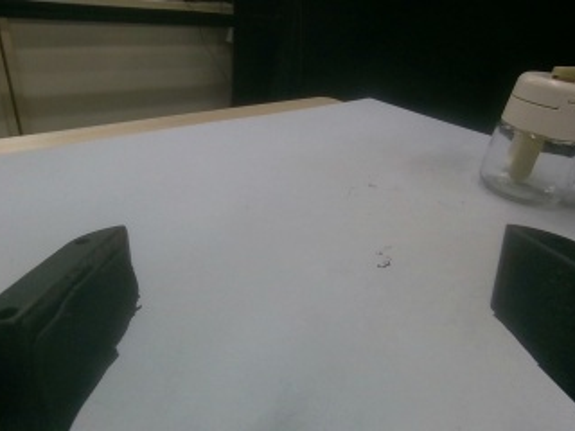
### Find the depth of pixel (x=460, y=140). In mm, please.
About 557 mm

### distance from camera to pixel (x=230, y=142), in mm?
About 443 mm

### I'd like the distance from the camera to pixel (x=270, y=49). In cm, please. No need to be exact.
About 139 cm

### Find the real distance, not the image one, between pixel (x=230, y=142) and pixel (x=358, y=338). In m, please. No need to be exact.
About 0.29 m

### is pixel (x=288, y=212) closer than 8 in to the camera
No

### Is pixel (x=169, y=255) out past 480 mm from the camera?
No

